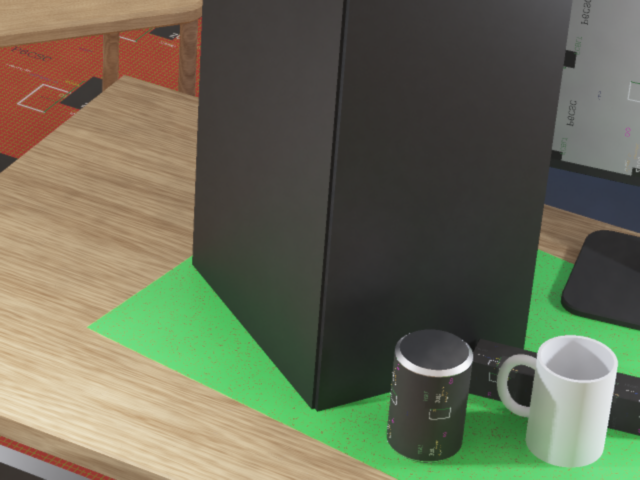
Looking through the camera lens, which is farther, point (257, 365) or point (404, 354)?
point (257, 365)

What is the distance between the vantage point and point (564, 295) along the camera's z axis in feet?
7.891

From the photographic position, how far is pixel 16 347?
2282mm

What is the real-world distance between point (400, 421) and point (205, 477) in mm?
192

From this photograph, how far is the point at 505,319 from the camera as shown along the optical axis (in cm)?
228.2

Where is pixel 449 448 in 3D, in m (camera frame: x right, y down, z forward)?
(0.124, 0.199, 2.160)

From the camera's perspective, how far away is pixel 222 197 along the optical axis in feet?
7.592

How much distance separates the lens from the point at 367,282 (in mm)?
2164

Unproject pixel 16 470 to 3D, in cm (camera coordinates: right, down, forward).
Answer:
(-26.4, 20.0, 196.3)

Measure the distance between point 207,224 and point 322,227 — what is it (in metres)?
0.277

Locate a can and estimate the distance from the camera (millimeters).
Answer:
(429, 395), 2117 millimeters

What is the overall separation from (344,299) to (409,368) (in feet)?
0.328

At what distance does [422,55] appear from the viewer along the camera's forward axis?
2.049m

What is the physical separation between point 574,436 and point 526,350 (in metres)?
0.137

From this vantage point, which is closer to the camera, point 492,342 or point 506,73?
point 506,73

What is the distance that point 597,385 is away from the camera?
2126mm

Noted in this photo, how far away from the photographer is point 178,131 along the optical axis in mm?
2664
